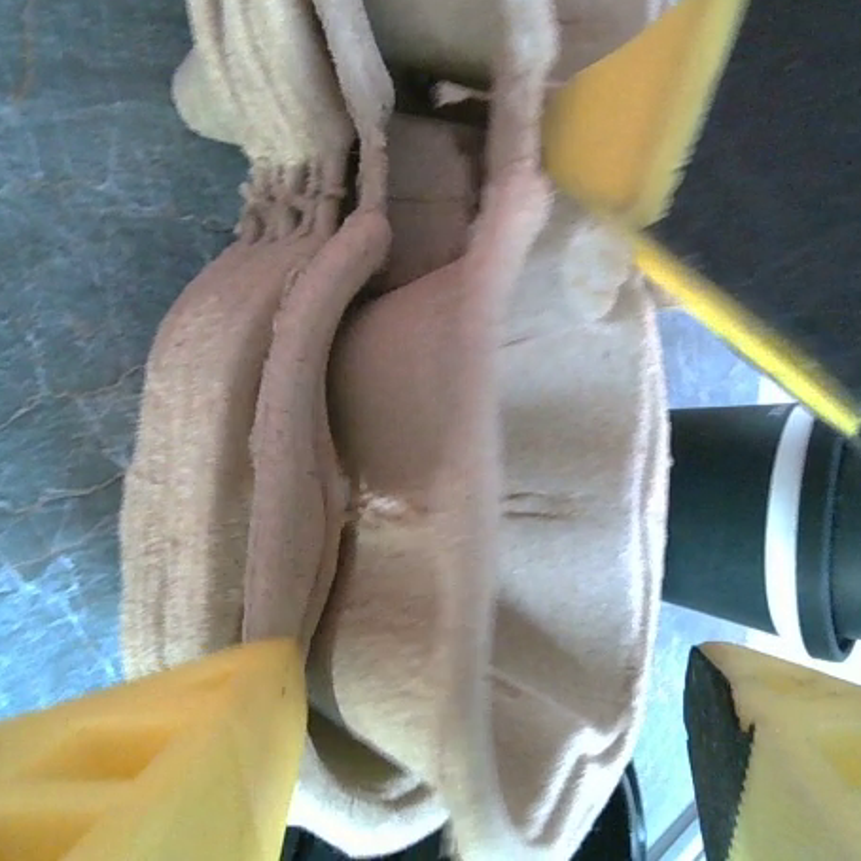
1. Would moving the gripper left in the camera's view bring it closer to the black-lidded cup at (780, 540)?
no
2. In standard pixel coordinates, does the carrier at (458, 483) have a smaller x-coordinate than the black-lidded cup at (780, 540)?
yes
